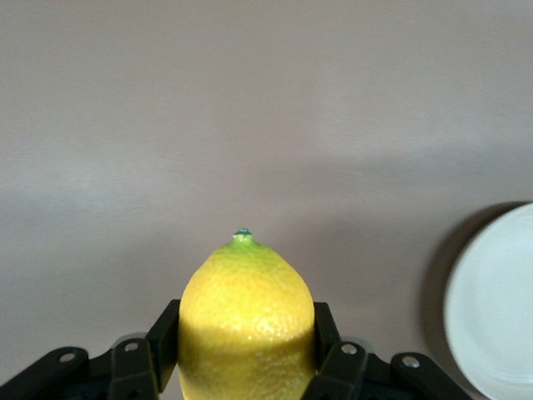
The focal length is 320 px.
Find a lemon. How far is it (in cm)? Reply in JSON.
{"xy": [246, 324], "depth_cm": 11.3}
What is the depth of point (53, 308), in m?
0.29
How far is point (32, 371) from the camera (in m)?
0.10
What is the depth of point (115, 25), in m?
0.27
